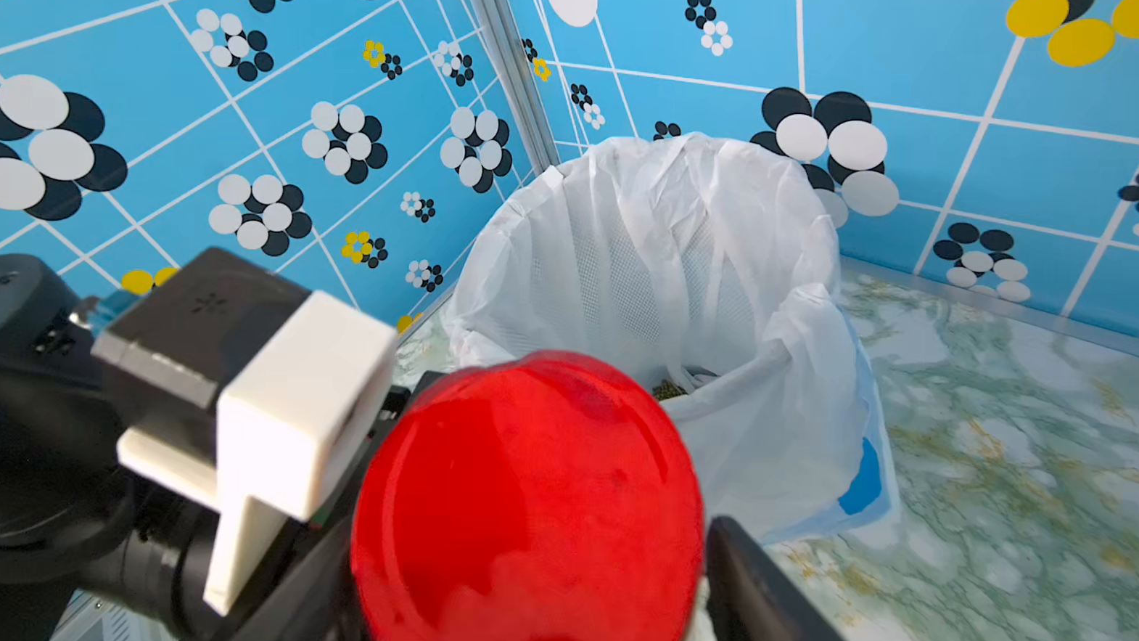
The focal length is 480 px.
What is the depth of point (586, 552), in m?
0.07
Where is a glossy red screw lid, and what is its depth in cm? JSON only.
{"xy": [527, 536], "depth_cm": 7.4}
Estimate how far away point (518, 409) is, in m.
0.09
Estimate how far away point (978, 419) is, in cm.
42.4
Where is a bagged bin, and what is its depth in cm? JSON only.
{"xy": [658, 260], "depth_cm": 43.4}
